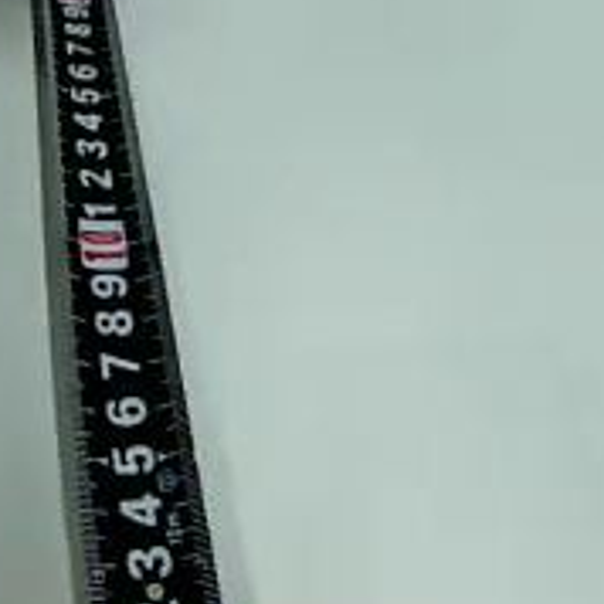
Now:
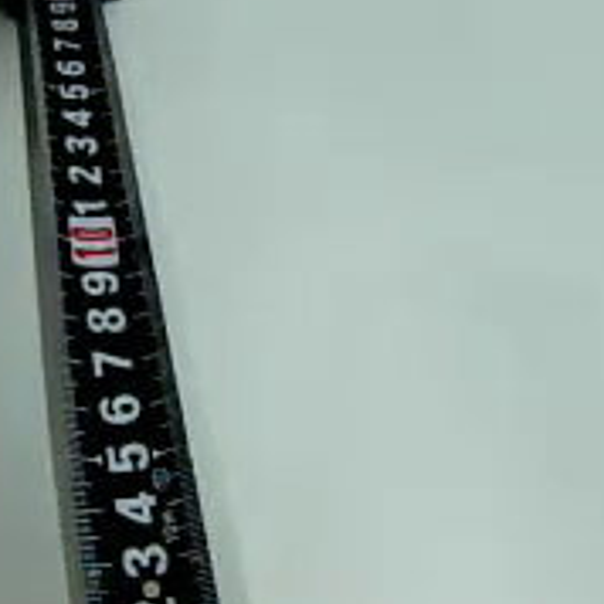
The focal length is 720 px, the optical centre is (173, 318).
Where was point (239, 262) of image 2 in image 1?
[221, 179]
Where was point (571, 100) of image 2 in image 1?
[541, 48]
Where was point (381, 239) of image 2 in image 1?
[354, 161]
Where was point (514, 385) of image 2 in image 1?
[478, 290]
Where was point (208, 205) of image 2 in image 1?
[195, 131]
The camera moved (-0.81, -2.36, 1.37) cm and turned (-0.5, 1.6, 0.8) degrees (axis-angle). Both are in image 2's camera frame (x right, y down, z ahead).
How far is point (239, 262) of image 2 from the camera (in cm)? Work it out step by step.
Match in image 1: (221, 179)
Lens distortion: small
Corrected for the turn = (221, 179) rotated by (0.5, -1.6, -0.8) degrees = (199, 172)
Parallax in y = 172 - 262 = -90 px
Pixels from centre = 172 - 318 = -146 px
Depth = (focal length * move down - pixels from centre * move ahead) / parallax = (720 * (-2.36) - (-146) * 1.37) / (-90) = (-1699.2 - (-200.02)) / (-90) = -1499.18 / (-90) = 16.7 cm
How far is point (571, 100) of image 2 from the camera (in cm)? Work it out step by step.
Match in image 1: (541, 48)
Lens distortion: too large to triangulate
Depth ≈ 17.9 cm
